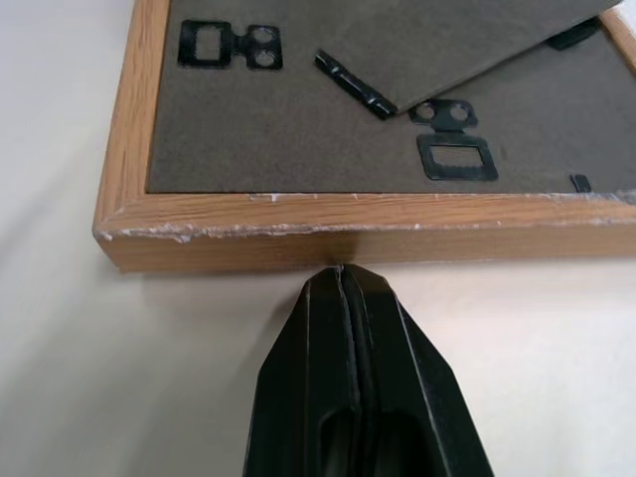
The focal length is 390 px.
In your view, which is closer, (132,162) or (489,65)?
(132,162)

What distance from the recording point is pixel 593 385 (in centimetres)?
10.6

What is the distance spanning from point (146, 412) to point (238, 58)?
96 millimetres

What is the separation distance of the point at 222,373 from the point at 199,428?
0.043 feet

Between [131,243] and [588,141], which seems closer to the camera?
[131,243]

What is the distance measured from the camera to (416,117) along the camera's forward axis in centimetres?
11.0

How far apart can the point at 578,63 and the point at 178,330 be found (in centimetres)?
15.8

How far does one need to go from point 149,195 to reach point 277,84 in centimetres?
4.8

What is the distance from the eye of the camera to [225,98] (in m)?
0.10

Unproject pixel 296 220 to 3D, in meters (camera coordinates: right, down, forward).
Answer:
(-0.004, -0.004, 0.087)

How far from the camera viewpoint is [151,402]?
0.09m

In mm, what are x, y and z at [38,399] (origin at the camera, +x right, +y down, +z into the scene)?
(-63, 37, 89)

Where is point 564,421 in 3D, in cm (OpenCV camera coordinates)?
(6.5, 4.7, 10.0)

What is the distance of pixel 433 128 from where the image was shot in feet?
0.36

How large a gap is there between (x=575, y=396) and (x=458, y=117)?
0.08 m

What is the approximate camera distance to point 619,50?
0.469 ft

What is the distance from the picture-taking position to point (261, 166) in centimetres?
9.3

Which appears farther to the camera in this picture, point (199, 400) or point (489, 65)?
point (489, 65)

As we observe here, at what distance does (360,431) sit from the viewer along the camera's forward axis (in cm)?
5.8

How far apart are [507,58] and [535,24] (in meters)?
0.02

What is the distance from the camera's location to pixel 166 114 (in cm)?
9.7
